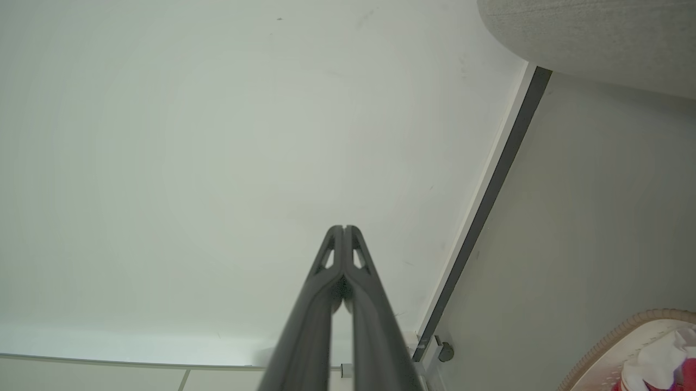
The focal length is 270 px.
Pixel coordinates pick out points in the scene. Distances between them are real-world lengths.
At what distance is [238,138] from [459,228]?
2.128 feet

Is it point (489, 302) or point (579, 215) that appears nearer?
point (579, 215)

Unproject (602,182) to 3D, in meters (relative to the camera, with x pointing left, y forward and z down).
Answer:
(-0.457, 0.459, -0.061)

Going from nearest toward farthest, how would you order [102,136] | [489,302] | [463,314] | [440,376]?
[102,136], [489,302], [463,314], [440,376]

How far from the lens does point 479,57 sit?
1.795ft

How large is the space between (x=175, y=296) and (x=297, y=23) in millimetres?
869

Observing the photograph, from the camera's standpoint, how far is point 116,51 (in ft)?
1.613

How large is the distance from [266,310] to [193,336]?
0.321 m

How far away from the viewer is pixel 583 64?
23.8 centimetres

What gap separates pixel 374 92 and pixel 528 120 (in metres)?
0.378

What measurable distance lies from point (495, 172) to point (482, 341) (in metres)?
0.490

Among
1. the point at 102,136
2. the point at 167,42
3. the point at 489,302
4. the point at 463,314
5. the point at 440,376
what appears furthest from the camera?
the point at 440,376

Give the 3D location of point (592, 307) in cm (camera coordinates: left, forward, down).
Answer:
(-44.5, 46.5, 16.6)

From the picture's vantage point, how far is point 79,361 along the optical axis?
2.665ft

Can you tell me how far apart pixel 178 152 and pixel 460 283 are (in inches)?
35.73

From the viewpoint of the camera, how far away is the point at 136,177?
2.079 feet

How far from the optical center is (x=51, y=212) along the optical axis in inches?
25.95

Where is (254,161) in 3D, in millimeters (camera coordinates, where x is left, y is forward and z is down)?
(223, 640, -132)

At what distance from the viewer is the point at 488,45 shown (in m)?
0.536

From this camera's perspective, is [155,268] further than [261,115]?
Yes

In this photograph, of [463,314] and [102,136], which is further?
[463,314]

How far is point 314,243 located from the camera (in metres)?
0.789

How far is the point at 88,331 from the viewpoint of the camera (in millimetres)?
935
